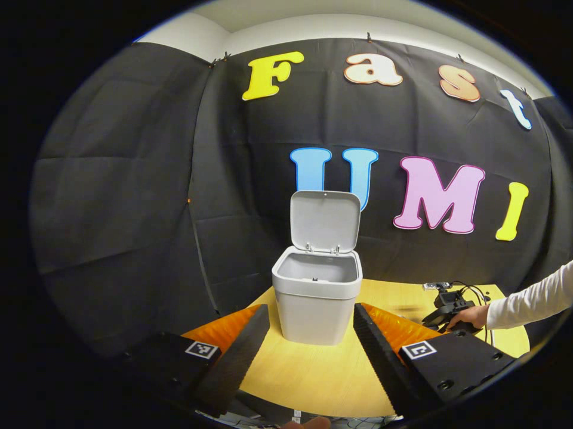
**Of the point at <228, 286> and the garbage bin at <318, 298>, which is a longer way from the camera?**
the point at <228, 286>

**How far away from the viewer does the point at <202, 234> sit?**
about 856 mm

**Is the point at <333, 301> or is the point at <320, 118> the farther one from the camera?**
the point at <320, 118>

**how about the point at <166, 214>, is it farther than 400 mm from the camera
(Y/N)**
Y

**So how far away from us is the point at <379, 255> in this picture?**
about 732 mm

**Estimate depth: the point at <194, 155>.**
about 763 mm

